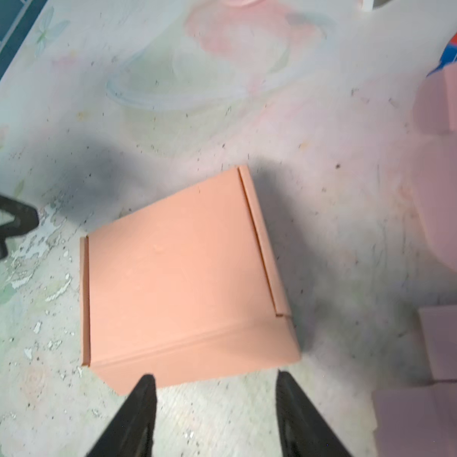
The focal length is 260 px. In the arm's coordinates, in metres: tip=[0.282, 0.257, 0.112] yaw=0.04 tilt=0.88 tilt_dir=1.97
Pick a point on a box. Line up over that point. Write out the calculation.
Box: at (183, 284)
Where the gripper would land: (261, 364)
Error right in the picture ≈ -0.043 m
Error up in the picture ≈ 0.048 m
Picture right, in the arm's axes = (cos(yaw), sin(yaw)) = (cos(0.04), sin(0.04)) = (0.999, 0.040)
Picture up, in the arm's axes = (-sin(yaw), cos(yaw)) = (-0.040, 0.999)
Move = error right × picture right + error up × picture up = -0.043 × (0.999, 0.040) + 0.048 × (-0.040, 0.999) = (-0.045, 0.046) m
New position = tip + move = (0.282, 0.257) + (-0.045, 0.046) = (0.237, 0.303) m
Length of the move = √((-0.045)² + 0.046²) = 0.064 m
Lined up already (within 0.02 m)? 0.064 ≥ 0.02, so no
